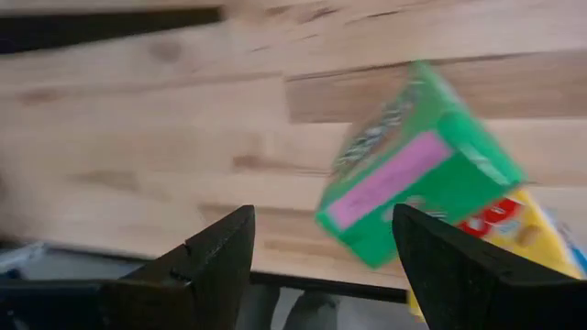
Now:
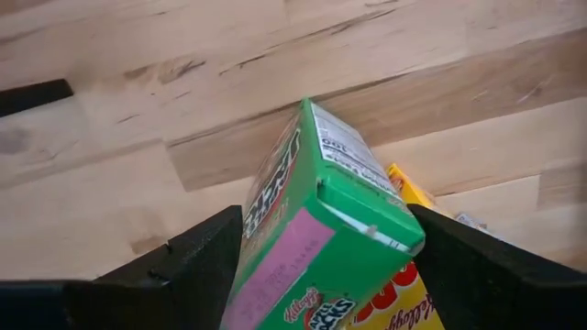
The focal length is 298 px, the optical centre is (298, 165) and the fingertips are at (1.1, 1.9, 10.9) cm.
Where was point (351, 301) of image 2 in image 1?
[446, 215]
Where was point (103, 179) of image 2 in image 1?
[225, 98]
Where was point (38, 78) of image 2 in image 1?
[201, 2]
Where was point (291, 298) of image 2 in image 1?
[392, 202]
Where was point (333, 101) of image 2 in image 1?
[449, 67]
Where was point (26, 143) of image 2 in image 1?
[178, 55]
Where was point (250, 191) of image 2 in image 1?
[345, 134]
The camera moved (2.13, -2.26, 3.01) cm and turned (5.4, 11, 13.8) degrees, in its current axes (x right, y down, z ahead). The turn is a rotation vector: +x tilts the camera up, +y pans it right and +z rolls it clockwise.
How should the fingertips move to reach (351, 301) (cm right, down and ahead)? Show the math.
In image 1: (446, 215)
Lens distortion: small
Without the rotation = (446, 215) rotated by (-5.4, -11, -13.8) degrees = (392, 211)
Parallax in y = 211 − 301 = -90 px
Pixels from centre = 211 − 165 = 46 px
Depth = (focal length × move down − pixels from centre × move ahead) ÷ parallax = (298 × (-2.26) − 46 × 3.01) ÷ (-90) = (-673.48 − 138.46) ÷ (-90) = -811.94 ÷ (-90) = 9.0 cm
Right of the camera = (x − centre x) × depth ÷ focal length = (351 − 298) × 9.0 ÷ 298 = 1.6 cm
Down from the camera = (y − centre y) × depth ÷ focal length = (301 − 165) × 9.0 ÷ 298 = 4.1 cm
From the fingertips = (right, down, depth) − fingertips = (1.6, 4.1, 9.0) − (1.1, 1.9, 10.9) = (0.5, 2.2, -1.9) cm
Would closing now pinch that exact spot? maybe
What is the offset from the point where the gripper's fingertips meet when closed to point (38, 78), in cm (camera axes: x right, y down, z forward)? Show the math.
In image 1: (201, 2)
Lens distortion: small
Without the rotation = (201, 2) rotated by (-5.4, -11, -13.8) degrees = (103, 59)
Parallax in x = 103 − 38 = 65 px
Pixels from centre = 103 − 298 = -195 px
Depth = (focal length × move right − pixels from centre × move ahead) ÷ parallax = (298 × 2.13 − (-195) × 3.01) ÷ 65 = (634.74 − (-586.95)) ÷ 65 = 1221.69 ÷ 65 = 18.8 cm
Right of the camera ≈ -16.6 cm
Down from the camera ≈ -5.6 cm
From the fingertips = (right, down, depth) − fingertips = (-16.6, -5.6, 18.8) − (1.1, 1.9, 10.9) = (-17.7, -7.5, 7.9) cm
Would closing now pinch that exact spot? no
